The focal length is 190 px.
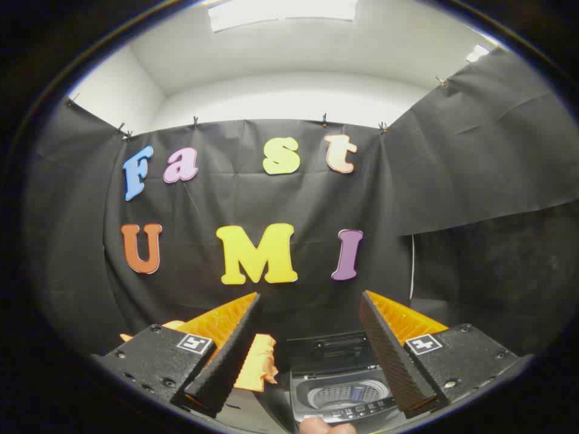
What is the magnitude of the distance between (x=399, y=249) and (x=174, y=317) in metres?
1.349

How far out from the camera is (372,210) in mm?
986

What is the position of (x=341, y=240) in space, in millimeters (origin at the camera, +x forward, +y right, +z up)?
(949, 258, -138)

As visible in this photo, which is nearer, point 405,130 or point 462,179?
point 462,179

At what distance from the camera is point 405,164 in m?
0.860

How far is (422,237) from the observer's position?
0.826 meters

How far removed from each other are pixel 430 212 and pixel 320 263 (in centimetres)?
59.3

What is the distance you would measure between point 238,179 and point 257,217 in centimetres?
25.0

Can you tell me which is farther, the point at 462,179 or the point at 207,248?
the point at 207,248

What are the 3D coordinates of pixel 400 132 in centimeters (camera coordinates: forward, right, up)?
(87.2, 61.2, 56.0)

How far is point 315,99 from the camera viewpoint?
3.700 feet

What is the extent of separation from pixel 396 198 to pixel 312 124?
72.0cm

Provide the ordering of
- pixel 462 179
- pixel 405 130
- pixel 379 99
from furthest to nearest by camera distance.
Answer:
pixel 379 99 > pixel 405 130 > pixel 462 179

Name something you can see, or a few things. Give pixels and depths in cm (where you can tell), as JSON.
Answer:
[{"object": "bright light panel", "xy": [283, 12]}, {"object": "small top-loading washing machine", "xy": [341, 392]}, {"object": "black cloth wall", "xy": [467, 169], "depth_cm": 45.7}]

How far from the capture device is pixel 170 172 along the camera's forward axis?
3.112ft

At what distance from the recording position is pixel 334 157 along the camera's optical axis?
1.026m

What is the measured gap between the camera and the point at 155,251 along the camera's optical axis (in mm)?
859

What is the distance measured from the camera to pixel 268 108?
3.581ft
